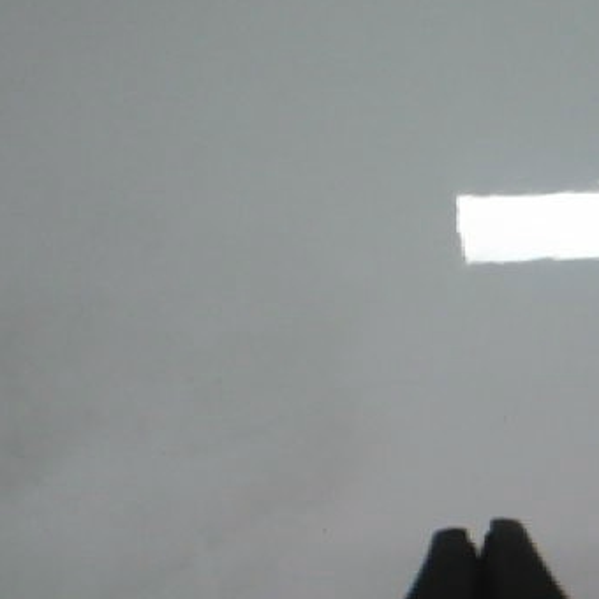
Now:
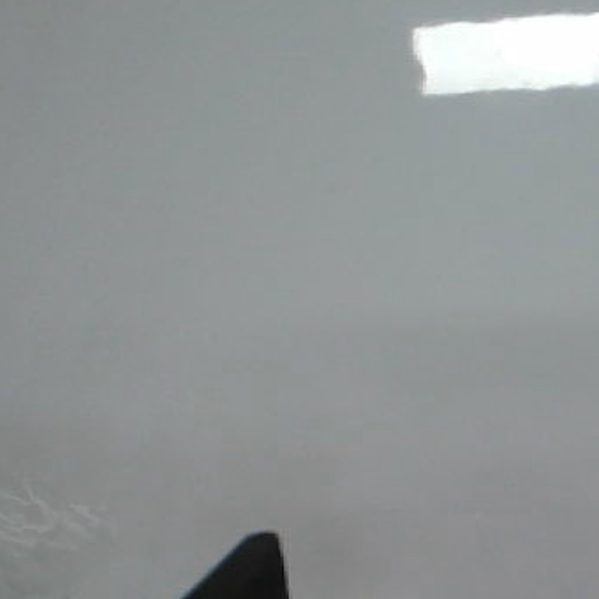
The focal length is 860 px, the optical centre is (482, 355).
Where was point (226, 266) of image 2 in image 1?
[247, 149]
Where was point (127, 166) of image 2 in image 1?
[160, 65]
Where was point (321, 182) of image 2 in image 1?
[347, 69]
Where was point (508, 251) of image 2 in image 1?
[533, 122]
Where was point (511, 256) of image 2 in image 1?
[537, 126]
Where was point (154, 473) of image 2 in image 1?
[152, 350]
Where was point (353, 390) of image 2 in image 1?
[368, 260]
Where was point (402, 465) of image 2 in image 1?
[416, 334]
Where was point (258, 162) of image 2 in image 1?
[287, 56]
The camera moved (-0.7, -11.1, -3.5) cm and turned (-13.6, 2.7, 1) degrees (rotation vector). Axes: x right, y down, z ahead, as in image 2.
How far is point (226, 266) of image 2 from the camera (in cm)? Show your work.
In image 1: (247, 149)
Lens distortion: small
Without the rotation = (247, 149) rotated by (13.6, -2.7, -1) degrees = (173, -85)
Parallax in y = -85 − 266 = -351 px
Pixels from centre = -85 − 355 = -440 px
Depth = (focal length × move down − pixels from centre × move ahead) / parallax = (860 × (-11.1) − (-440) × (-3.5)) / (-351) = (-9546 − 1540) / (-351) = -11086 / (-351) = 31.6 cm
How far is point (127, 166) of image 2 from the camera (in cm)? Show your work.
In image 1: (160, 65)
Lens distortion: small
Without the rotation = (160, 65) rotated by (13.6, -2.7, -1) degrees = (63, -189)
Parallax in y = -189 − 166 = -355 px
Pixels from centre = -189 − 355 = -544 px
Depth = (focal length × move down − pixels from centre × move ahead) / parallax = (860 × (-11.1) − (-544) × (-3.5)) / (-355) = (-9546 − 1904) / (-355) = -11450 / (-355) = 32.3 cm
